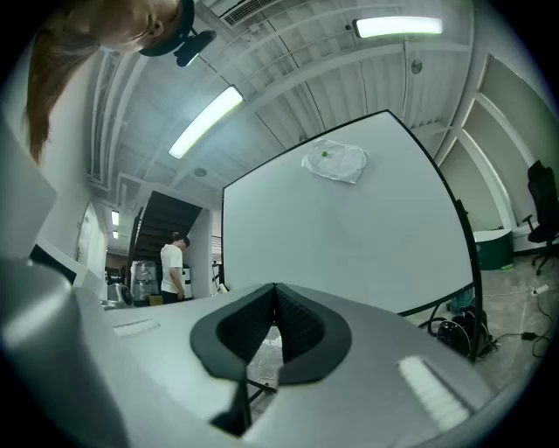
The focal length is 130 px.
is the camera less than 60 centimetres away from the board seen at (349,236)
yes

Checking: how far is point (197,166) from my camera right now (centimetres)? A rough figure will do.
173 centimetres

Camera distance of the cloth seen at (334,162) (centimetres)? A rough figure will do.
53 centimetres

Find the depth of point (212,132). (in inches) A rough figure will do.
53 inches

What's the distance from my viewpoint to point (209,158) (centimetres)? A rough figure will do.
184 centimetres

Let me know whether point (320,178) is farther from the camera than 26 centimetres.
yes

